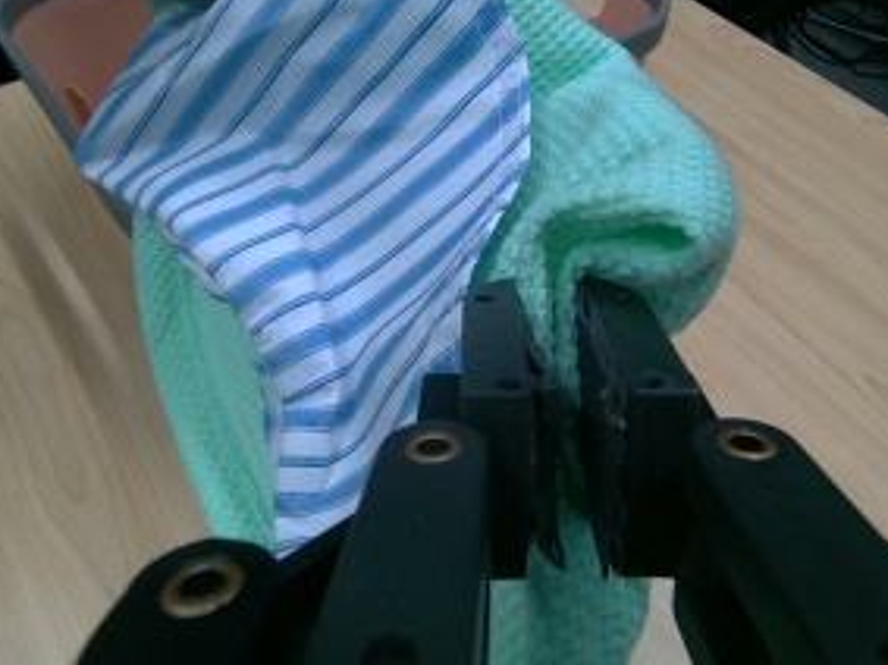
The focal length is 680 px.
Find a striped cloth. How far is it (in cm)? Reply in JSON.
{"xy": [309, 127], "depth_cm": 13.2}
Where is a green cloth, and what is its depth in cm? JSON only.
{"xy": [619, 218], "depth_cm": 9.6}
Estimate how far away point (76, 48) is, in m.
0.333
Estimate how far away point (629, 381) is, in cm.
7.5
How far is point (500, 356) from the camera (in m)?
0.082
